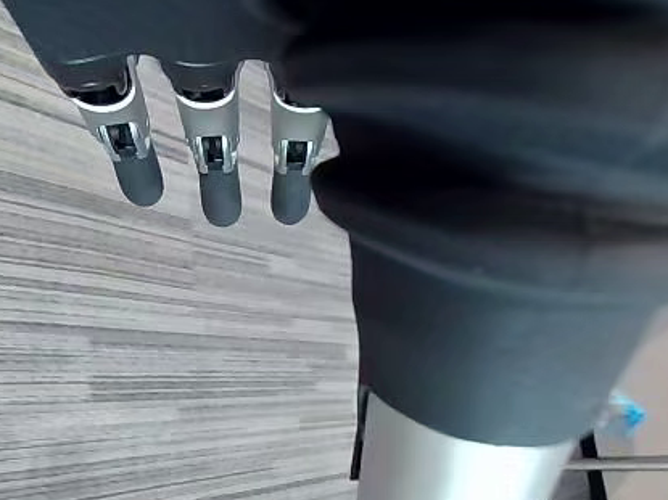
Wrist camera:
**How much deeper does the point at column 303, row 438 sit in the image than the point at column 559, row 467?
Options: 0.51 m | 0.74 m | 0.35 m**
0.74 m

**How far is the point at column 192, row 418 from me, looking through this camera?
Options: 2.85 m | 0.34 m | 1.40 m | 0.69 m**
0.69 m

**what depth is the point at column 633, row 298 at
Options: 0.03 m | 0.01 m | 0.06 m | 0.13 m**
0.06 m

